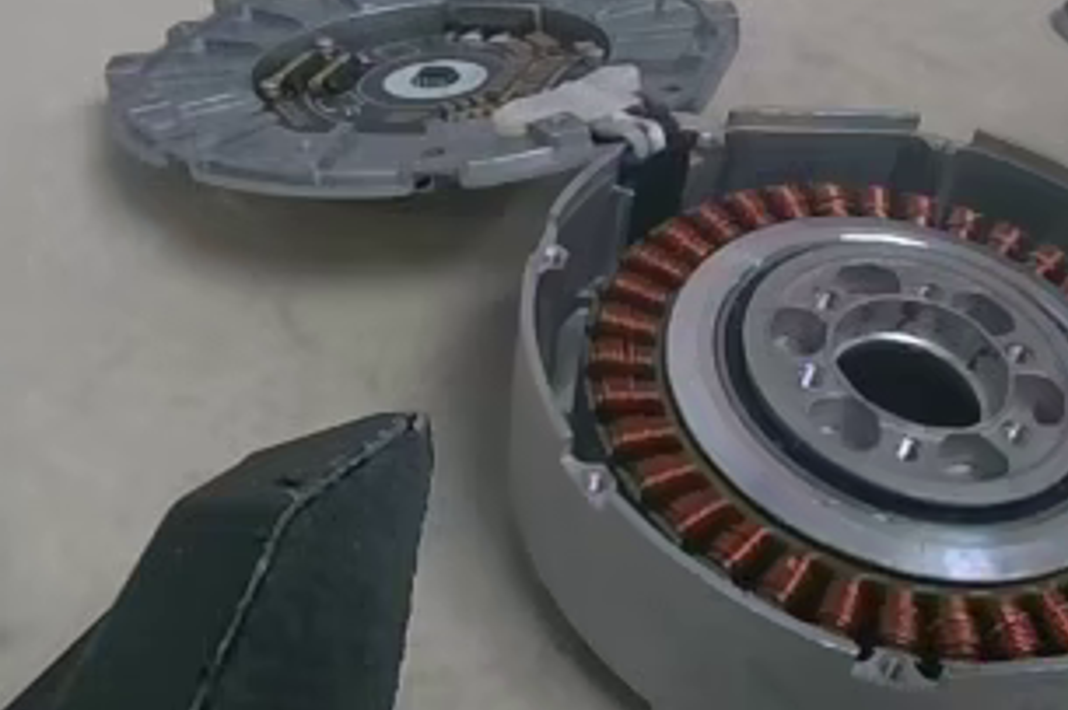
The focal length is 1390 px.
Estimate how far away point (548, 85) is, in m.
0.17
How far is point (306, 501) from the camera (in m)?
0.08
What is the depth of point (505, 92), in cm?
16.8
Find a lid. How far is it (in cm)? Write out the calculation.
Pixel: (477, 75)
Edges: (109, 107), (735, 38)
Size in pixels = √((735 − 109)² + (107 − 38)²) = 630 px
True size ≈ 7.7 cm
Distance from the camera = focal length × true size ÷ size in pixels = 1390 × 7.7 ÷ 630 = 17.0 cm
